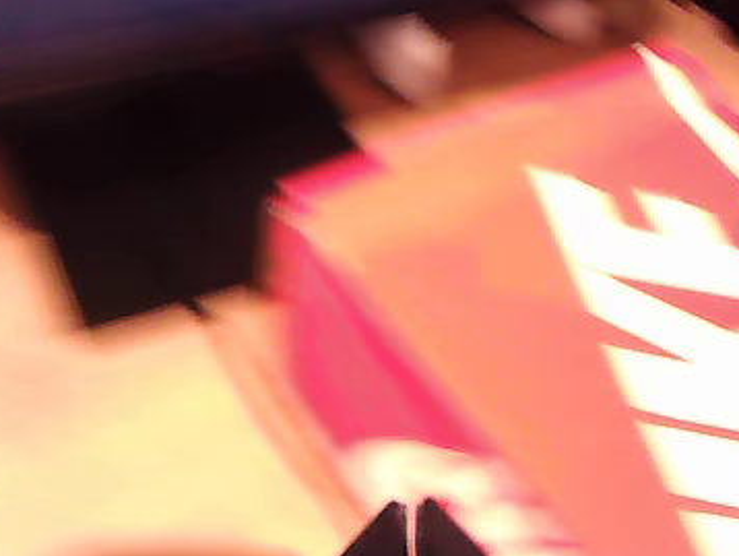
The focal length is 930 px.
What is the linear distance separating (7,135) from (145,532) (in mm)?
270

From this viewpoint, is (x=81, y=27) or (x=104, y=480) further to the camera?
(x=104, y=480)

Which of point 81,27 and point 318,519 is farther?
point 318,519

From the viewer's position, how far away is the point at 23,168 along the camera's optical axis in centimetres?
54.5

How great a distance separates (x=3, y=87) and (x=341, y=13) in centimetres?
13.2

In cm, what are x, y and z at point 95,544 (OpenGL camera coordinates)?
(-11.8, -11.5, -40.0)

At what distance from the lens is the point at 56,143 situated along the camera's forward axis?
21.73 inches

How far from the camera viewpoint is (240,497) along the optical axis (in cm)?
41.5

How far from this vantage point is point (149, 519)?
40.8 cm

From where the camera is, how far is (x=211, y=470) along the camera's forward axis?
424mm

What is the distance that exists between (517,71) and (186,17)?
11.80 inches

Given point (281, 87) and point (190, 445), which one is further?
point (281, 87)

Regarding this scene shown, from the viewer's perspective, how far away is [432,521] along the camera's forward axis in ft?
0.393

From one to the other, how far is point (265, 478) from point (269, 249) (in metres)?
0.136

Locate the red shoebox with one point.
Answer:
(676, 416)

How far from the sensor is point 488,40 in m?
0.629

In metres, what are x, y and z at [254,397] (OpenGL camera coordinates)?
(-0.056, -0.058, -0.450)

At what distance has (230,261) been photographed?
1.644ft
